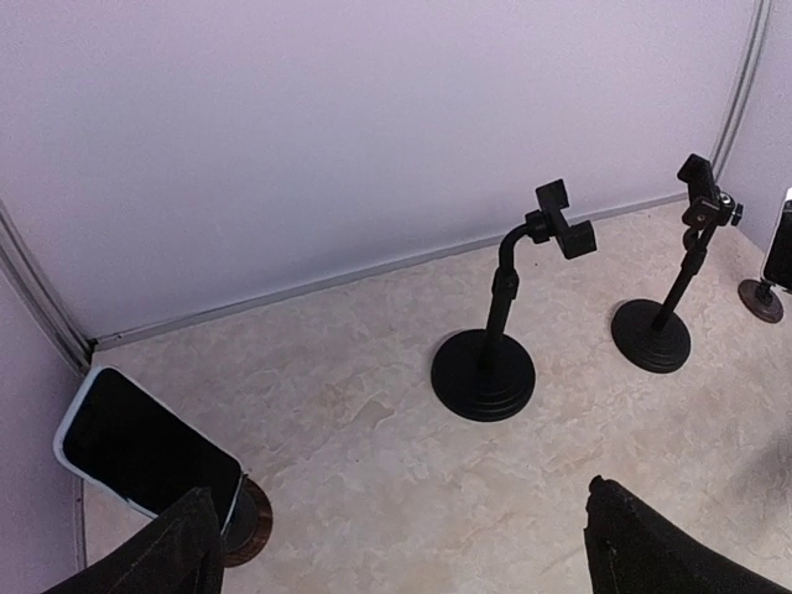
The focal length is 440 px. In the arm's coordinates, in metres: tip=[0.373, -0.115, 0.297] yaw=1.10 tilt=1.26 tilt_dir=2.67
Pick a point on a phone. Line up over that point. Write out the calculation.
Phone: pixel (119, 438)
Where the gripper would land: below the image
Offset right in the image: about -0.179 m
Offset up in the image: about 0.074 m
Image right, in the arm's axes = (cos(yaw), sin(yaw)) = (cos(1.10), sin(1.10)) = (0.454, 0.891)
Image up, in the arm's axes = (-sin(yaw), cos(yaw)) = (-0.891, 0.454)
Move = offset right * image right + offset up * image up = -0.179 * (0.454, 0.891) + 0.074 * (-0.891, 0.454) = (-0.147, -0.126) m
Goal = tip + move = (0.373, -0.115) + (-0.147, -0.126) = (0.226, -0.241) m
Distance to move = sqrt((-0.147)^2 + (-0.126)^2) = 0.194 m
Lined up already (within 0.02 m)? 0.194 >= 0.02, so no
